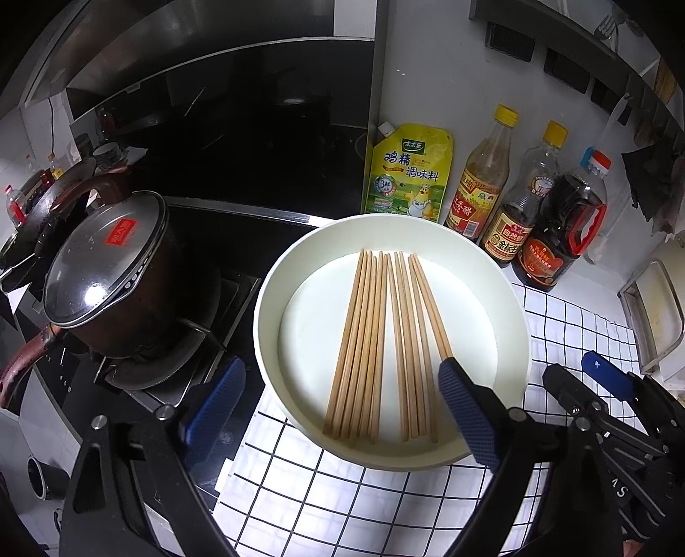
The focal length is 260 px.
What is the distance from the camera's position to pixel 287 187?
392mm

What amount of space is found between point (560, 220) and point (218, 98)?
0.540 meters

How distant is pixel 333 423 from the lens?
22.7 cm

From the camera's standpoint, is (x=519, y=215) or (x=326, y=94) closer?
(x=326, y=94)

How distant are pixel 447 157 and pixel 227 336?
401 millimetres

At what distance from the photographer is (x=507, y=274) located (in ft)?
1.258

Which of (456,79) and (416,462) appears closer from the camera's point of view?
(416,462)

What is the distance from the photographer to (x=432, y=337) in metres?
0.286

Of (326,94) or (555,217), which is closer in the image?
(326,94)

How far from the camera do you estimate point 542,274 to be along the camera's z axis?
33.1cm

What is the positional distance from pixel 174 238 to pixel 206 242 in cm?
17.4

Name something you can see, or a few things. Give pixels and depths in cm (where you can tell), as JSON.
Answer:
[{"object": "lidded dark pot", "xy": [107, 266]}, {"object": "yellow seasoning pouch", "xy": [407, 176], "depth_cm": 37.8}, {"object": "round white tray", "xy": [274, 274], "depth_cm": 26.5}]

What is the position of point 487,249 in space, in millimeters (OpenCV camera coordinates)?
(239, -63, 379)

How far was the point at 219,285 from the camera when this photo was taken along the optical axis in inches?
11.49

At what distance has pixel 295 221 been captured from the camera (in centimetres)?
42.7

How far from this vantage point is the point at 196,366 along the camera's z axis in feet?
0.889

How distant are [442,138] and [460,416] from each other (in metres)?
0.380

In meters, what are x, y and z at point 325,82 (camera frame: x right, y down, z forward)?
(-0.019, -0.248, 0.246)
